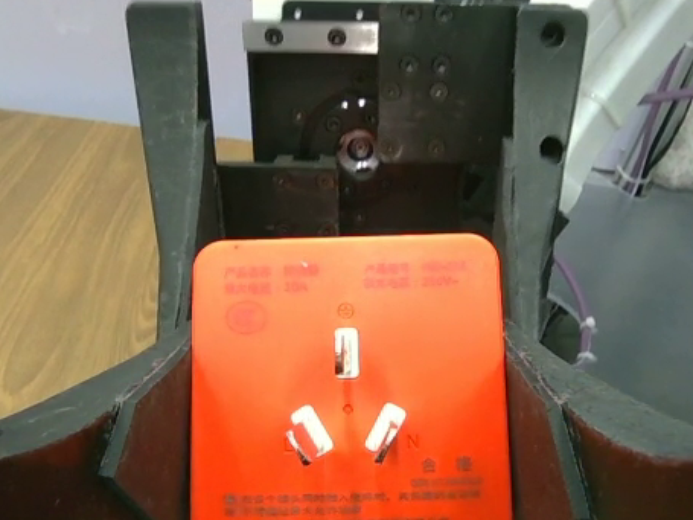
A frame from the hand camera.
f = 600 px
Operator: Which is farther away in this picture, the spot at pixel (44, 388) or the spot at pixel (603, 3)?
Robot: spot at pixel (44, 388)
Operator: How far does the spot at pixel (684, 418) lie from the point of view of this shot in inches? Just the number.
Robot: 17.9
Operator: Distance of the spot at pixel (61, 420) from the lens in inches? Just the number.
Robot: 3.3
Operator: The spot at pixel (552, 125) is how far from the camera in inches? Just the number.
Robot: 6.4
